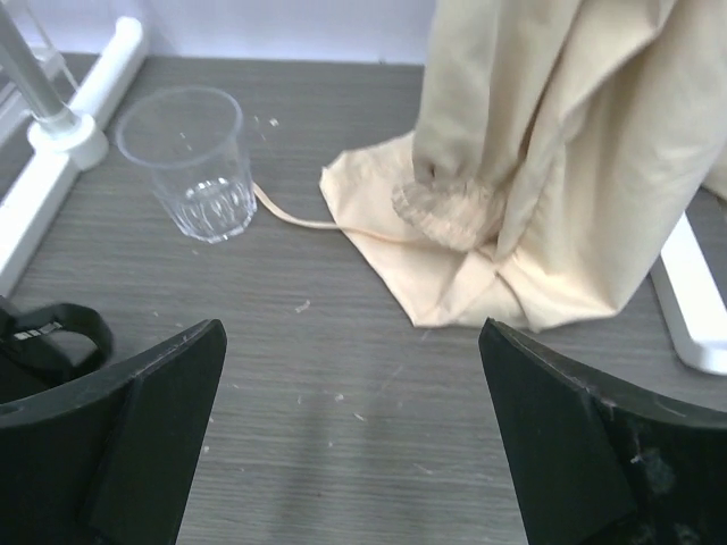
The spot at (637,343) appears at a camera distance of 11.9 inches.
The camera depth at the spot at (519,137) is 8.8 inches.
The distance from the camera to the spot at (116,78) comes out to 17.6 inches.
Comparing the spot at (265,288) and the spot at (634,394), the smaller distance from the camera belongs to the spot at (634,394).
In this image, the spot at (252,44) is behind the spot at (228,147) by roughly 8.5 inches.
